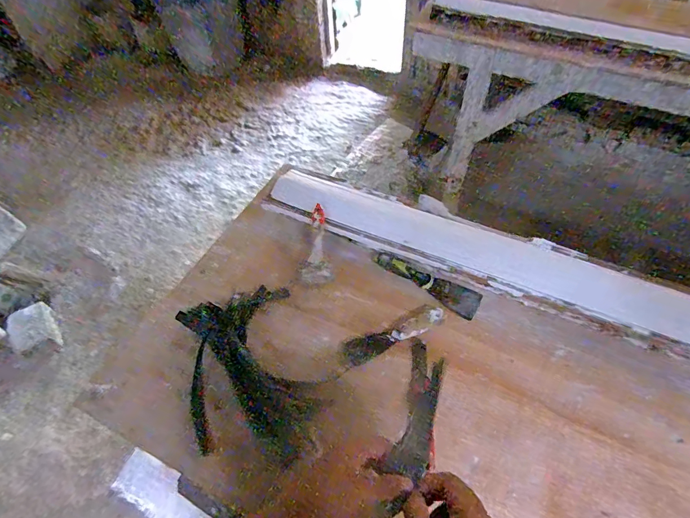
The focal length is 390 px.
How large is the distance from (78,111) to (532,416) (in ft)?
8.876

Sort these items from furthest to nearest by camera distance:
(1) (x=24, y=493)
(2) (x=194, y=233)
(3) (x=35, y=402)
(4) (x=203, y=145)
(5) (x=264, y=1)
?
(5) (x=264, y=1) → (4) (x=203, y=145) → (2) (x=194, y=233) → (3) (x=35, y=402) → (1) (x=24, y=493)

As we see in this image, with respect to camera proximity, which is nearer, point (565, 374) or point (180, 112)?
point (565, 374)

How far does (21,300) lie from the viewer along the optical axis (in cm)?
155.3

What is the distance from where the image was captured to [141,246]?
1.764 m

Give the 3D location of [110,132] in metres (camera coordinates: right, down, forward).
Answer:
(-1.389, -0.749, 2.281)

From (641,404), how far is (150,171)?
2082 mm

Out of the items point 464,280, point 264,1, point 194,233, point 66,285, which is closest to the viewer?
point 464,280

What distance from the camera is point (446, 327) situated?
623mm

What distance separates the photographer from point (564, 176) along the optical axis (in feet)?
4.396

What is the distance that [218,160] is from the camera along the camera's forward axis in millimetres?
2155

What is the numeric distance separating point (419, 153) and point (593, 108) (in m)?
1.002

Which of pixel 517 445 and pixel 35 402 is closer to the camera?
pixel 517 445

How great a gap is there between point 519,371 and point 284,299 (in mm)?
387

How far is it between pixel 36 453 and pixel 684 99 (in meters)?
2.260

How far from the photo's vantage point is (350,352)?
0.614 meters

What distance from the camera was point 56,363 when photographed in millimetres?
1507

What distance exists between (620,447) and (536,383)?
5.03 inches

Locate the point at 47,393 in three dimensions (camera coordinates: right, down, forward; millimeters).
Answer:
(-1072, 482, 1387)

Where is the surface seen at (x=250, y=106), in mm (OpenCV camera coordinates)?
(-585, -944, 2388)

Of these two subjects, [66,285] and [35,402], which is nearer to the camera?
[35,402]

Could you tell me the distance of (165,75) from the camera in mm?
2460

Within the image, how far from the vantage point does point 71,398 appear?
1.359m
